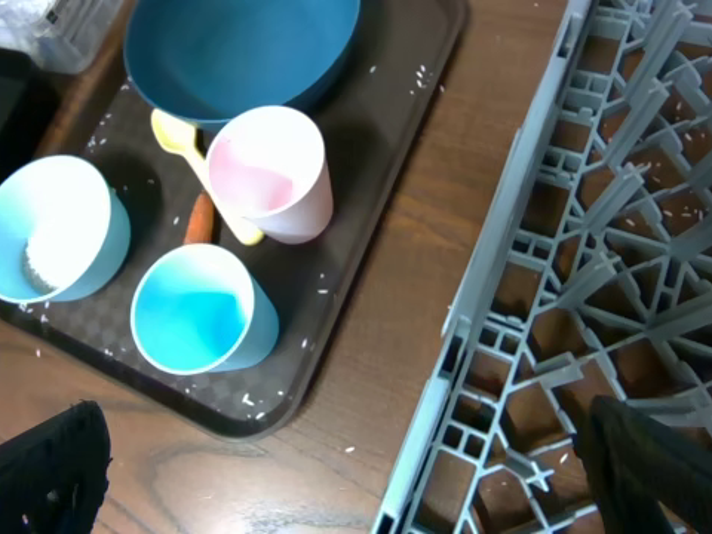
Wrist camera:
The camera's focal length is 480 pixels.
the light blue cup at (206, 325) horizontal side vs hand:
left
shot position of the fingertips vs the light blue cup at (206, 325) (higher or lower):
lower
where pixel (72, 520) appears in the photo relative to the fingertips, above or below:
below
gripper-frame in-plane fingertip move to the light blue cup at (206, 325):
left 3.6 inches, down 4.3 inches
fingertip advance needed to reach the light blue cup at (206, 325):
8.6 inches
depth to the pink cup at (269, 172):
13.6 inches
